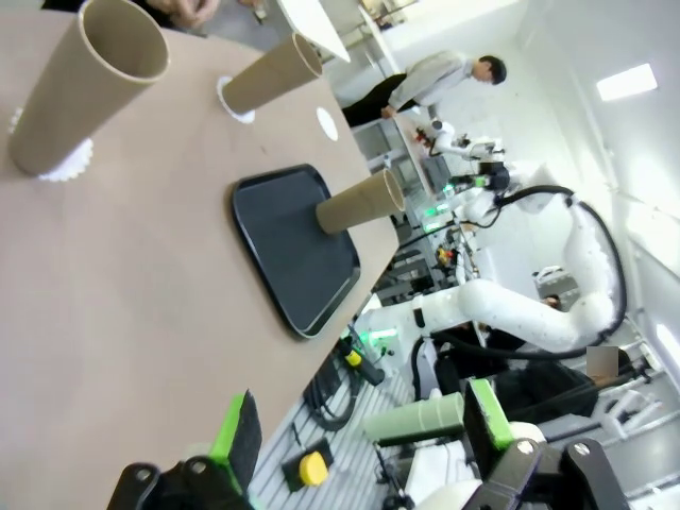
[request] How far off is the tray at (292, 250) from whoever took this picture, in millimetres? No need to be exact.
[reply] roughly 634mm
[request] In terms of depth, which comes first from the camera: the point at (10, 272) or the cups at (86, 86)?
[reply] the cups at (86, 86)
[request] Tell me: the point at (434, 74) or the point at (28, 401), which is nearer the camera?
[reply] the point at (28, 401)
